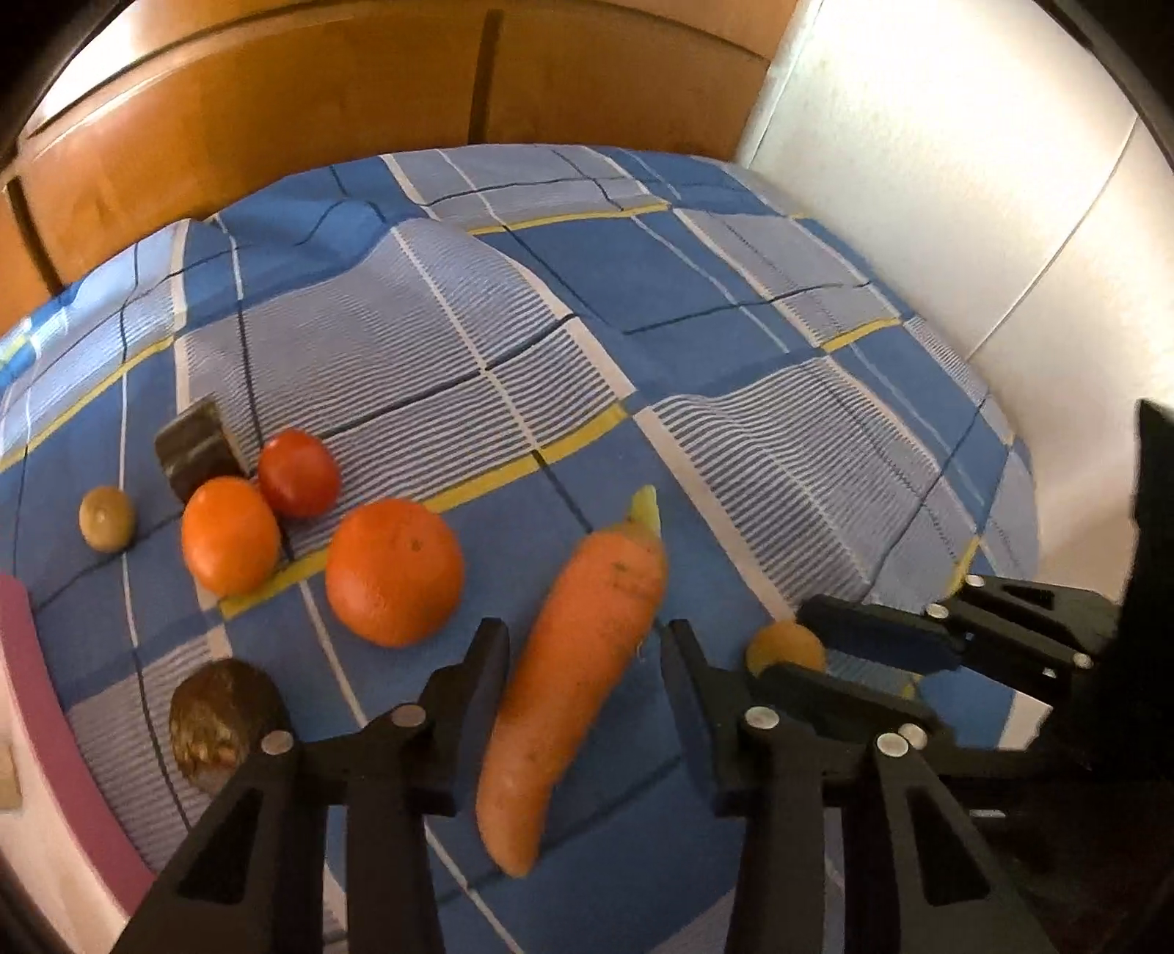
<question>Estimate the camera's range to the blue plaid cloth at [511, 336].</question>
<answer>Around 17.6 cm</answer>
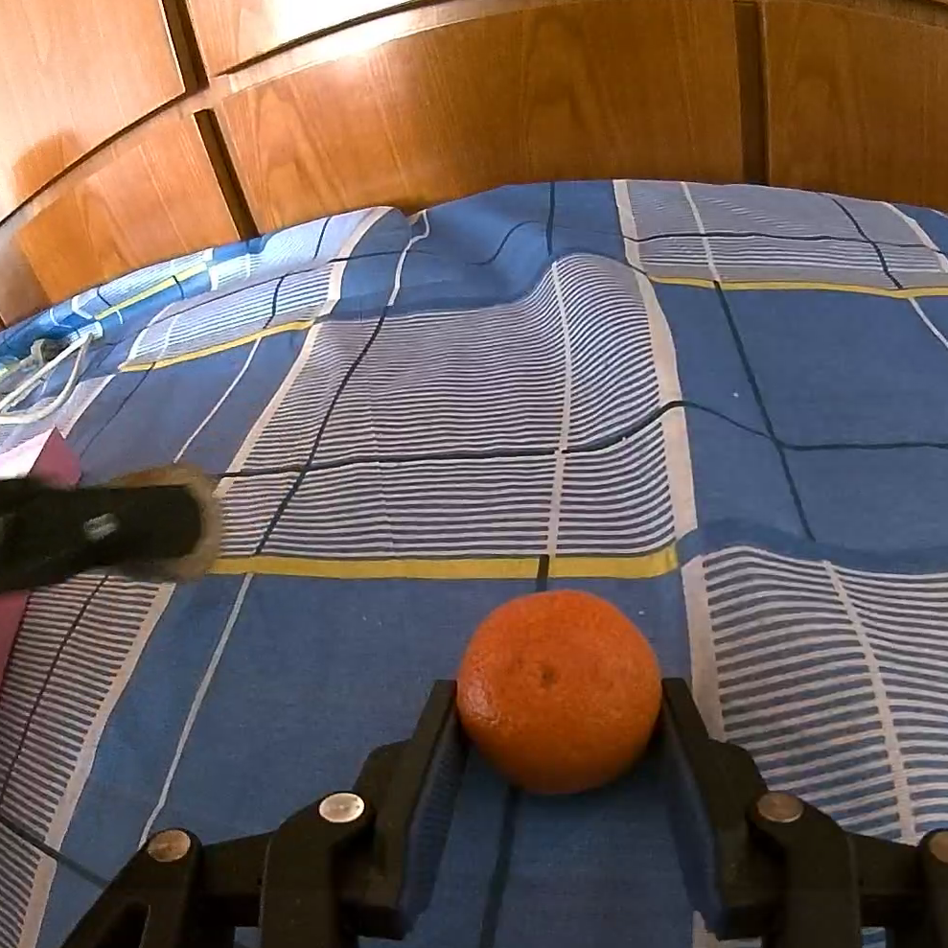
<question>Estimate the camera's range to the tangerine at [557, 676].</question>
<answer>Around 9.8 cm</answer>
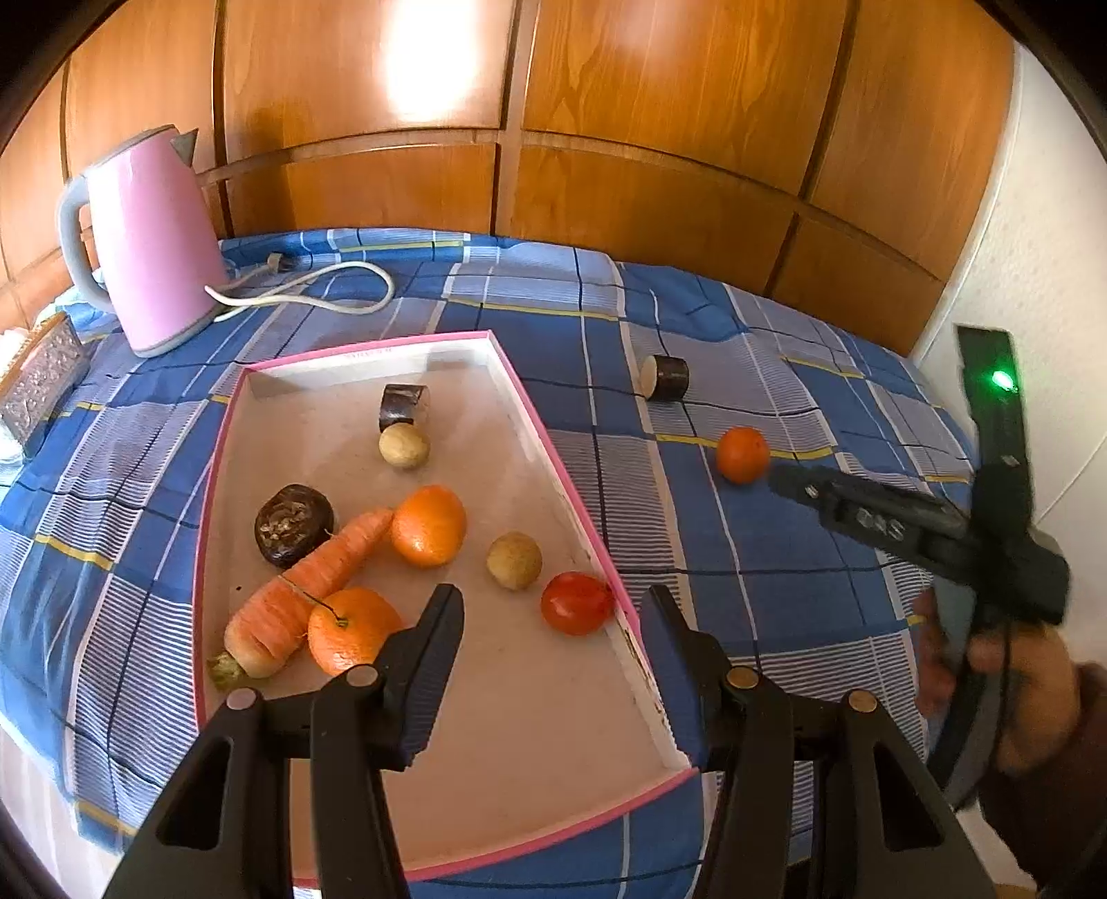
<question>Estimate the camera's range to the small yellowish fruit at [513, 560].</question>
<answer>Around 18.9 cm</answer>
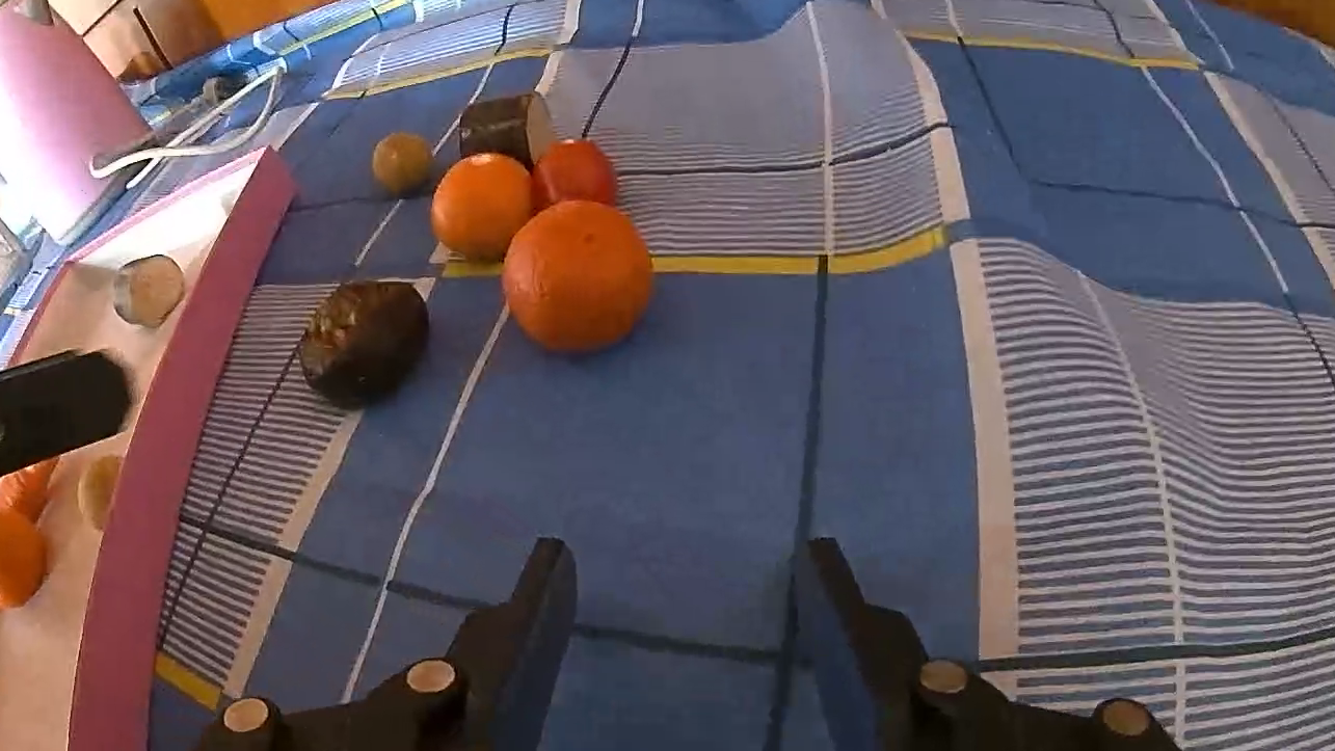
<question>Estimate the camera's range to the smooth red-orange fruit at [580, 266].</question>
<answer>Around 15.2 cm</answer>
